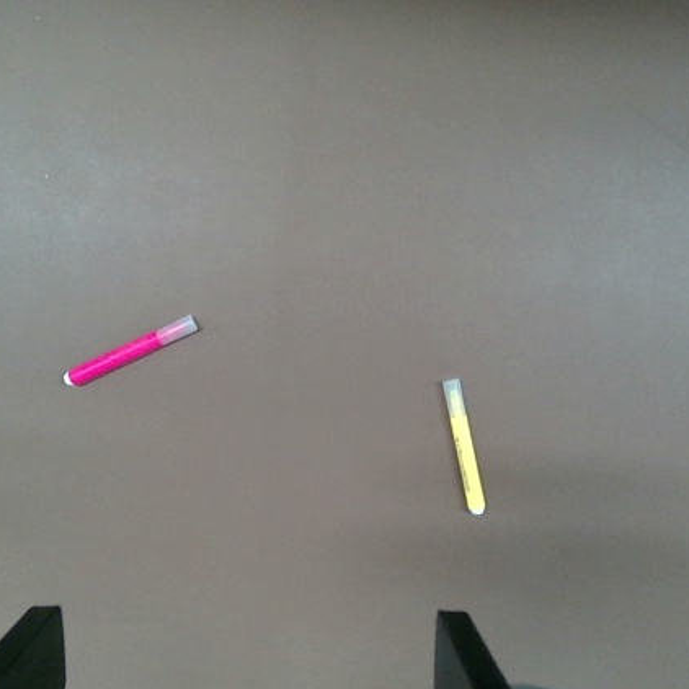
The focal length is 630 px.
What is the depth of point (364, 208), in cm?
56.9
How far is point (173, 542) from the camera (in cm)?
61.7
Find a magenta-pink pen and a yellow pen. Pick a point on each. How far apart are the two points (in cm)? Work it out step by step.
Magenta-pink pen: at (183, 327), depth ~ 57.9 cm
Yellow pen: at (451, 387), depth ~ 58.9 cm
Gap in the image plane ~ 25.4 cm
Depth gap = 58.9 - 57.9 = 1.0 cm
Distance = sqrt(gap in the image plane**2 + depth gap**2) = sqrt(25.4**2 + 1.0**2) = 25.4 cm
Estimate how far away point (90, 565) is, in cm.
62.1
